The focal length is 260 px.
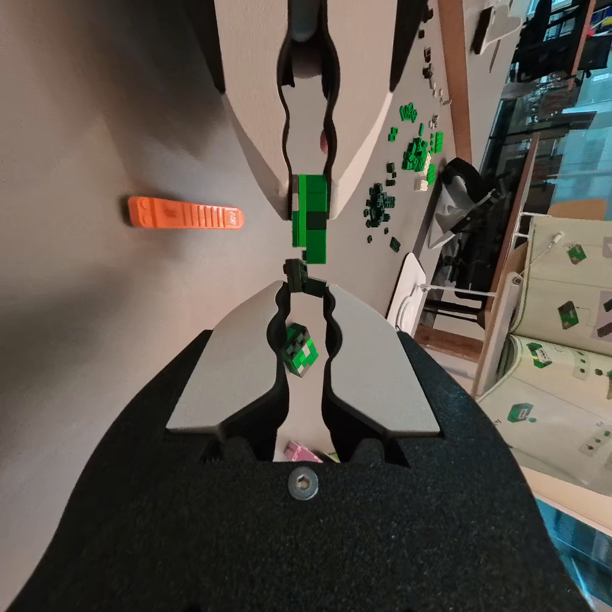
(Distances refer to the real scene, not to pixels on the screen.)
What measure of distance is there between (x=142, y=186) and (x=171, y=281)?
56 mm

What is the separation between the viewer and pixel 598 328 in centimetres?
34.9

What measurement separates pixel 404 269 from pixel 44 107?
0.47 meters

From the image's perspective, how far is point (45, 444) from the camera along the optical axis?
13.3 cm

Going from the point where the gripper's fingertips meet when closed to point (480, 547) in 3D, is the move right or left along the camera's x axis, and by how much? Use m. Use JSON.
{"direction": "right", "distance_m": 0.028}

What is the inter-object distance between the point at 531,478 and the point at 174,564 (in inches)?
158.19

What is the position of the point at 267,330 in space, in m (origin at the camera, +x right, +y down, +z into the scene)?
(-0.014, 0.009, 0.093)

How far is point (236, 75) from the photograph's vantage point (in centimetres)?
10.0

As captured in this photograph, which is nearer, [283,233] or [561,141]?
[283,233]

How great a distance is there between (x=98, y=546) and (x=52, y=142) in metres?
0.15

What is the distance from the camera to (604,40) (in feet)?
7.68

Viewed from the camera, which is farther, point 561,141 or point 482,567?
point 561,141

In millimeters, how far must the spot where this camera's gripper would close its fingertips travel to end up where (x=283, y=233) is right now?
105

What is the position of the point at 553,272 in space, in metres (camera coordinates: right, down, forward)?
(0.362, -0.049, 0.375)

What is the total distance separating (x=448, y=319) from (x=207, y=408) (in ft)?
13.00

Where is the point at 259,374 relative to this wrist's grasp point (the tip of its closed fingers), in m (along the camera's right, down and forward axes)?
(-0.014, 0.030, -0.067)

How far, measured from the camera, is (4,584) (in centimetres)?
13.1

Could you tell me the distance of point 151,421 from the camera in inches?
2.51

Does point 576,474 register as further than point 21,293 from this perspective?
Yes

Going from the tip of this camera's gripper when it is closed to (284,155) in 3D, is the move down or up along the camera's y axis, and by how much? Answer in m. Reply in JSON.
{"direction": "up", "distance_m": 0.057}

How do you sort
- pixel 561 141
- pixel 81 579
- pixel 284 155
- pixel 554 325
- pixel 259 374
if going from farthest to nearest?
pixel 561 141 > pixel 554 325 > pixel 284 155 > pixel 259 374 > pixel 81 579

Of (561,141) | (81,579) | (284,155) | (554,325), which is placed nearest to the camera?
(81,579)

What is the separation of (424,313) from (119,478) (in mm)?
3531

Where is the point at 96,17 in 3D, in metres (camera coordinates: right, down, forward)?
(-0.094, -0.130, 0.116)

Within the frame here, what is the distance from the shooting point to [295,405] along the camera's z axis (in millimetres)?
301

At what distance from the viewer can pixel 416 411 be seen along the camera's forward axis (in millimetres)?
67

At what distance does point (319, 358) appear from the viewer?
12.61 inches
